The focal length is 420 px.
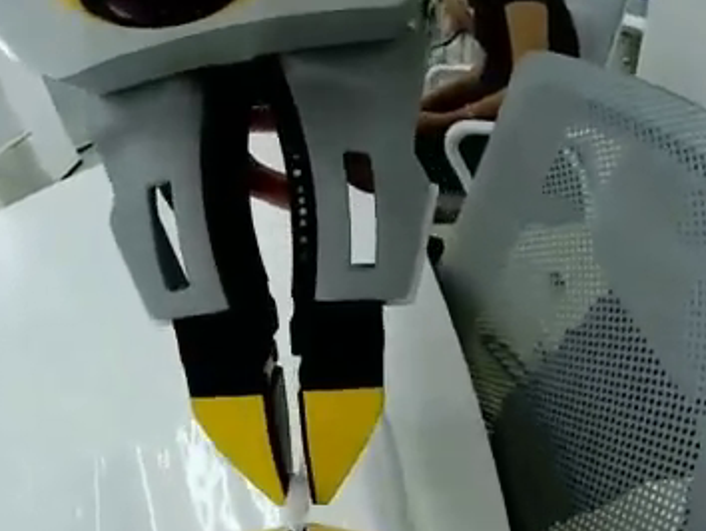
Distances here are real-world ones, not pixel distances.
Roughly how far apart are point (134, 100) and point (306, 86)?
4.1 cm

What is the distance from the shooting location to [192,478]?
0.640 feet

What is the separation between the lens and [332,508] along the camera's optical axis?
0.578 feet

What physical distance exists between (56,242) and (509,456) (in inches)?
23.10

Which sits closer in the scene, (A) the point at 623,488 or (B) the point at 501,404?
(A) the point at 623,488

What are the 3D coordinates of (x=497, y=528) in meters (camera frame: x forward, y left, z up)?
(0.157, -0.071, -0.114)

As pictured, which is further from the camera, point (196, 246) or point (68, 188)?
point (68, 188)

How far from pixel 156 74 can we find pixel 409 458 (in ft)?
0.63

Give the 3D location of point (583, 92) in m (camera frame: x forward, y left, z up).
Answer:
(0.189, -0.125, 0.096)

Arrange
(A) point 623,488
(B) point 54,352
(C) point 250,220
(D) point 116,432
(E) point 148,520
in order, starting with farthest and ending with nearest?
1. (B) point 54,352
2. (D) point 116,432
3. (E) point 148,520
4. (A) point 623,488
5. (C) point 250,220

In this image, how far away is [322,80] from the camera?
0.09 metres

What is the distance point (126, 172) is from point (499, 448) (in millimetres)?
230

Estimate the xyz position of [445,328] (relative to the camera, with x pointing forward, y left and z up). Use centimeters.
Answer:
(25.9, -5.9, -3.8)

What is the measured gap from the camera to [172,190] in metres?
0.10

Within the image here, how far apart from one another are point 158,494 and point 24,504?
11.0cm

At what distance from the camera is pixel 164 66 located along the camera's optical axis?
0.08 metres

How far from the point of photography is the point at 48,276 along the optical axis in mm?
408

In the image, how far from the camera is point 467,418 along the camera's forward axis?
0.678 ft

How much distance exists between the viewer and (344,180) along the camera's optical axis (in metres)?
0.10

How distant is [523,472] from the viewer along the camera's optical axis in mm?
198

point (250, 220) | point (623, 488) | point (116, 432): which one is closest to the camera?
point (250, 220)

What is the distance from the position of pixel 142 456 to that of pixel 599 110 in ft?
1.04

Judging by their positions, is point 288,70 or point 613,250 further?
point 613,250
